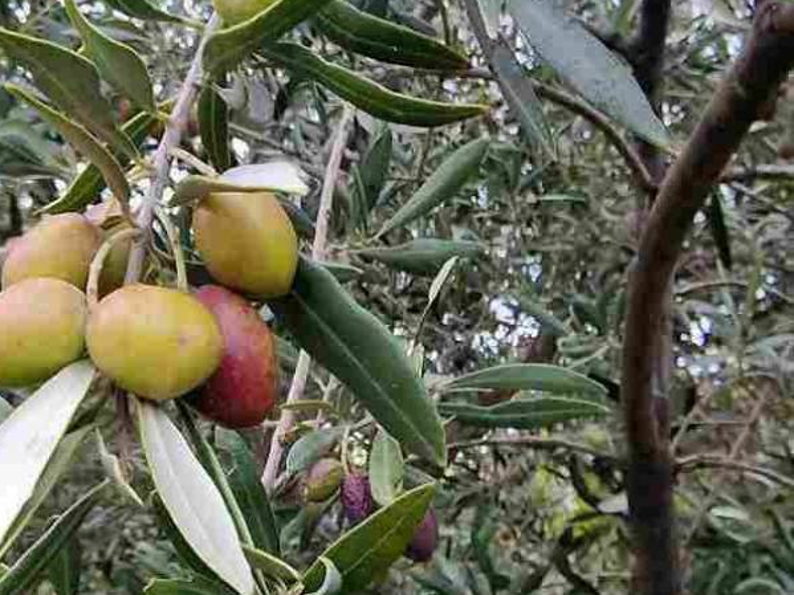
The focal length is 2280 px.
Prompt: Width across the unripe olive at (239, 363), please. In inches, please. Number only.
Response: 0.6

Prompt: At what distance from the camera does the green leaf at (367, 90) appear, in inches? Number only.
Response: 14.4

Prompt: Say the depth of the cluster of olive at (145, 312). In inches, please. Number only.
Response: 13.0

